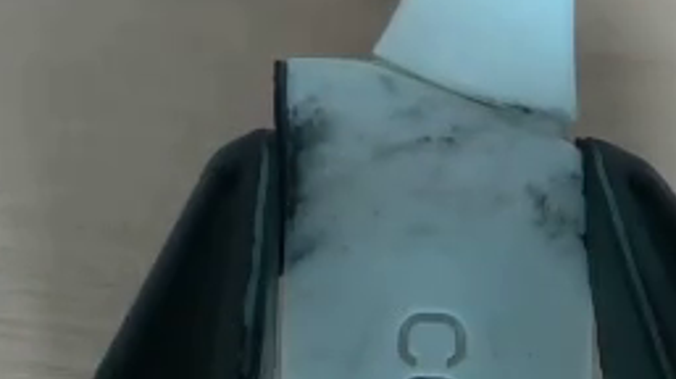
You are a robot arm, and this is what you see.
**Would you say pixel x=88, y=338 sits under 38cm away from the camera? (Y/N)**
Y

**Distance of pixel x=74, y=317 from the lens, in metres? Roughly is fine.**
Its depth is about 0.17m.

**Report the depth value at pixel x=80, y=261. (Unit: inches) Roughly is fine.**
The camera is 7in from pixel x=80, y=261.

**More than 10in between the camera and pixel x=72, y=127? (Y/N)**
N

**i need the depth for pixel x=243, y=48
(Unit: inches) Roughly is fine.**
Roughly 7in.

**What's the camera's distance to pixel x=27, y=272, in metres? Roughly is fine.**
The camera is 0.17m from pixel x=27, y=272.

